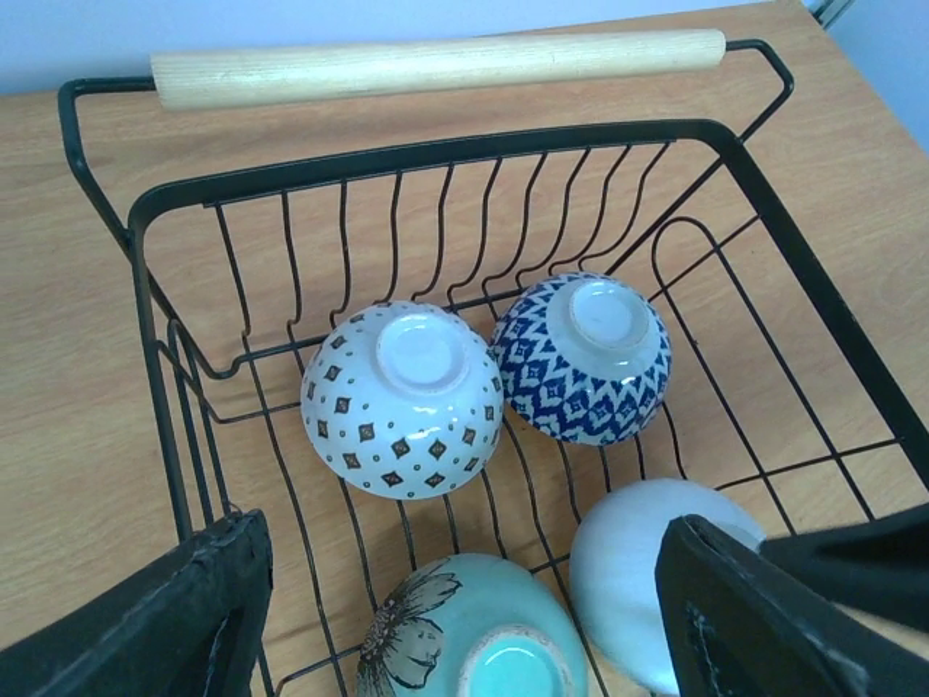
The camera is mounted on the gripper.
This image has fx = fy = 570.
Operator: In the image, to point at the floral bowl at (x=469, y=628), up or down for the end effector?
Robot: down
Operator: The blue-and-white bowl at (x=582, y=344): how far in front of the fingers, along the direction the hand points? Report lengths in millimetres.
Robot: about 216 mm
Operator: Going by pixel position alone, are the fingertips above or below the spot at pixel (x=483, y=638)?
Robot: above
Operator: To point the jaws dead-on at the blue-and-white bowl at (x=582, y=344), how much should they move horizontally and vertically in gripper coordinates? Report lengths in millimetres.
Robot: 65 mm to the right and 67 mm down
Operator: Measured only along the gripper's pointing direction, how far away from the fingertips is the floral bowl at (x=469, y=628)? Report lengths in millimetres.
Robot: about 101 mm
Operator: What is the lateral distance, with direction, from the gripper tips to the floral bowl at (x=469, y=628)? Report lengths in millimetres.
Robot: 2 mm to the right
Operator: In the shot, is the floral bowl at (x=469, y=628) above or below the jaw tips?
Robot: below
